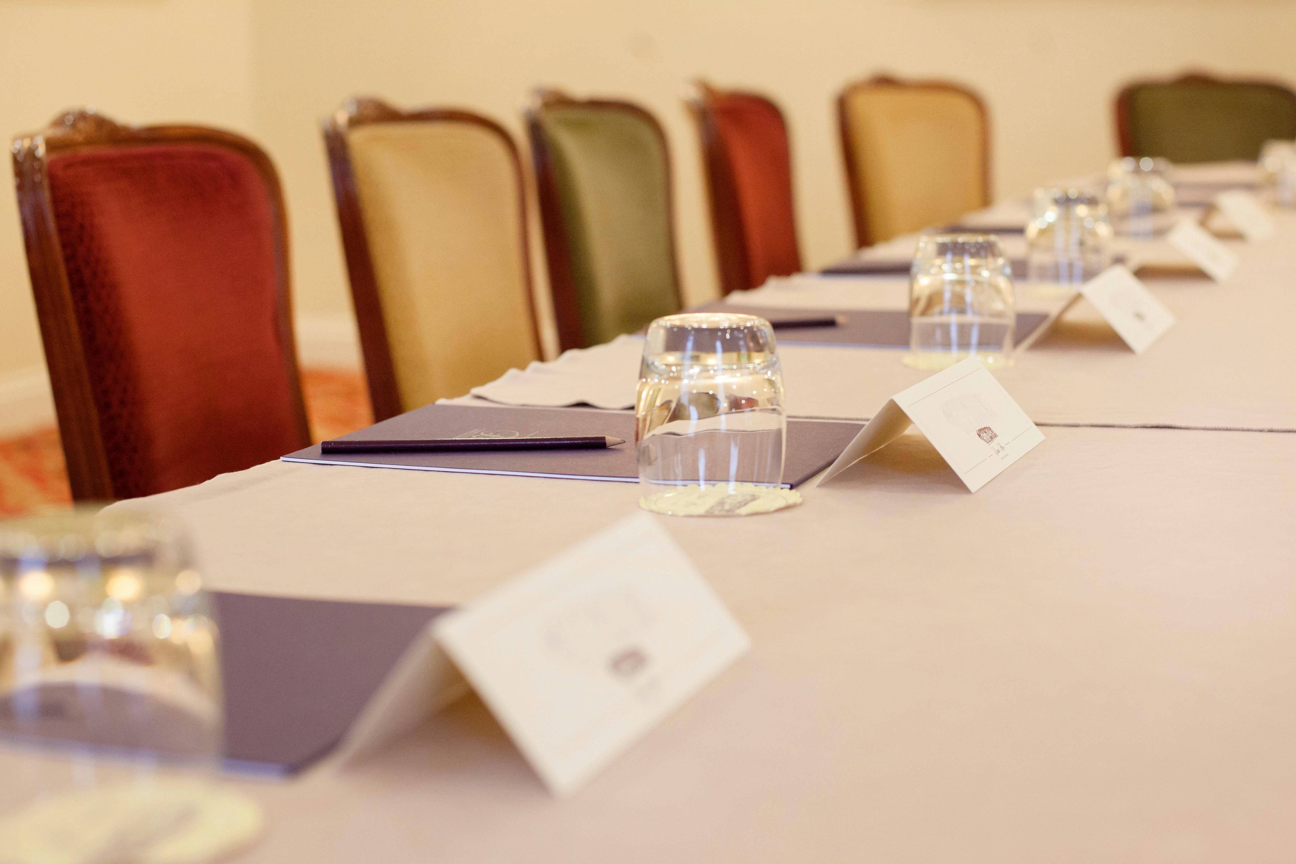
- shallower of the folded place card at (x=572, y=653) and the dark pencil on notepad at (x=471, y=443): the folded place card
- the spot at (x=87, y=180) compared to the drinking glass at (x=710, y=417), nearer: the drinking glass at (x=710, y=417)
- the notepad at (x=555, y=464) depth estimate: 110.6 cm
- foreground pick, the spot at (x=590, y=693) vs the spot at (x=985, y=476): the spot at (x=590, y=693)
